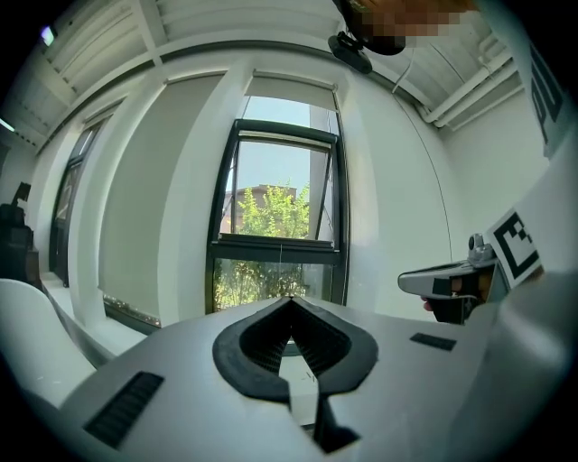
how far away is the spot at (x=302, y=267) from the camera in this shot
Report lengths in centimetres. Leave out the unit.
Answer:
84.1
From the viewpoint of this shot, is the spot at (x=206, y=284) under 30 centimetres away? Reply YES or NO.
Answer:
NO
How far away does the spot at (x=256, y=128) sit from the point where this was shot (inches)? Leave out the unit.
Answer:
30.4
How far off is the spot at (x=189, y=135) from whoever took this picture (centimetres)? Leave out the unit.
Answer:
42.7
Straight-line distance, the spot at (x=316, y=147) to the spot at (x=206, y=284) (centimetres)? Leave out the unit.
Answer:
113.0
